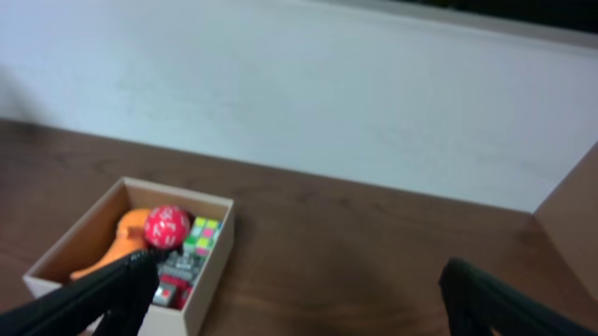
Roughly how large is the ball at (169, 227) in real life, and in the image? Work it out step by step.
True size ≈ 6.1 cm
Opposite edges: (144, 227), (189, 227)
Apparent size = 189 - 144 = 45 px
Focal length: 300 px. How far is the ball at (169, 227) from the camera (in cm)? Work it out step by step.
Distance = focal length · true size / apparent size = 300 · 6.1 / 45 = 40.7 cm
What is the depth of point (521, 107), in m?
0.58
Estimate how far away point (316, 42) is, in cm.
54.5
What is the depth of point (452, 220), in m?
0.66
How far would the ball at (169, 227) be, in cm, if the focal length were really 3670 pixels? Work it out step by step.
Distance = focal length · true size / apparent size = 3670 · 6.1 / 45 = 497.5 cm
